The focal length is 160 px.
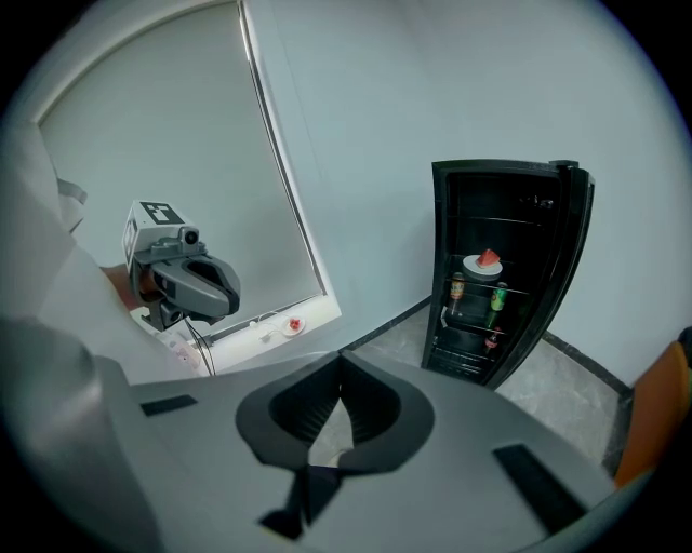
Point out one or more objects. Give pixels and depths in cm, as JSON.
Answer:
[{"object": "plate", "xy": [474, 265], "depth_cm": 55.1}]

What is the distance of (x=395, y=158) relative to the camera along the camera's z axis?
731 millimetres

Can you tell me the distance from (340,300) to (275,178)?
0.72m

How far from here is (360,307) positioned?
100.1cm

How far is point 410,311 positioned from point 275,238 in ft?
3.63

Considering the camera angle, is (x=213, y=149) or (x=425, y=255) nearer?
(x=213, y=149)

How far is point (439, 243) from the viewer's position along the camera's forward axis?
0.47 meters

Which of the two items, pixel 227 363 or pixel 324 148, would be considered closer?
pixel 324 148

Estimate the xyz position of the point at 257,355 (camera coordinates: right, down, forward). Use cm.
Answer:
(-50.1, 46.3, 80.9)

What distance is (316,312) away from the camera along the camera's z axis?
38.91 inches

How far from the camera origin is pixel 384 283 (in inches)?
40.02

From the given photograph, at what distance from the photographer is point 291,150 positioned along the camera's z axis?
1.777ft

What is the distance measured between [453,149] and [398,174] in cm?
55.0

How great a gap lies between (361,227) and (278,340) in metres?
0.78

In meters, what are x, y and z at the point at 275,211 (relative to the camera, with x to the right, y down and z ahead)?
(-0.358, -0.322, 0.757)

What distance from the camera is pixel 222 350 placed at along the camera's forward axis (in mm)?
869

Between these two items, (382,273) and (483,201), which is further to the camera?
(382,273)

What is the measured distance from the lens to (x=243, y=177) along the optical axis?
2.061ft
